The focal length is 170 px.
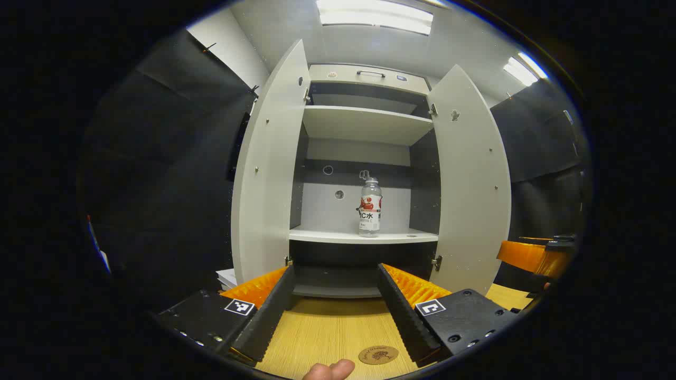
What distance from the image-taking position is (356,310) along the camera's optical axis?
506 millimetres

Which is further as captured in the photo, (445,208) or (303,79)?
(445,208)

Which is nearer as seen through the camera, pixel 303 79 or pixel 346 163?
pixel 303 79

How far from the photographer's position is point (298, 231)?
0.49 meters

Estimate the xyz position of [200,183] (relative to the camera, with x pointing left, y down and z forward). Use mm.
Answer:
(697, -52, 631)

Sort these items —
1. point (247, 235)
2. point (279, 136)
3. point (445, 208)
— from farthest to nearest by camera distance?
point (445, 208), point (279, 136), point (247, 235)

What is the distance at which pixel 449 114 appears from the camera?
39.0cm

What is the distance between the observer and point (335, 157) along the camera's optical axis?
71.2 centimetres

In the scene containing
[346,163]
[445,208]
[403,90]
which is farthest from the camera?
[346,163]

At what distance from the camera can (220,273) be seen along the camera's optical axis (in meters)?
0.40

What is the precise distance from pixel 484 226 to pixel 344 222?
0.53 meters

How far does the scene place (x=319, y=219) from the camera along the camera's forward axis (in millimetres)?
692

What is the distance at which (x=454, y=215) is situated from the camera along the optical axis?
0.39 m

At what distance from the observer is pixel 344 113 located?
498 millimetres

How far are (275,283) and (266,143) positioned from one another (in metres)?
0.22

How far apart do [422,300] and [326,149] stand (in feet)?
2.31

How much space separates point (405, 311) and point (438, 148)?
0.56 m

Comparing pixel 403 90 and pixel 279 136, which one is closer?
pixel 279 136

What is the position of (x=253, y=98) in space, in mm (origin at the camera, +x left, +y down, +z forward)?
(650, -798, 953)

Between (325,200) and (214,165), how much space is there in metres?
0.65

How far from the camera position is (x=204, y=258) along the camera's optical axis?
1.986ft

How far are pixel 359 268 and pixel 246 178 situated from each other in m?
0.63

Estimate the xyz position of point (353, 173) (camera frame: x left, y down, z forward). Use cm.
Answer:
(-5.0, -9.4, 71.0)
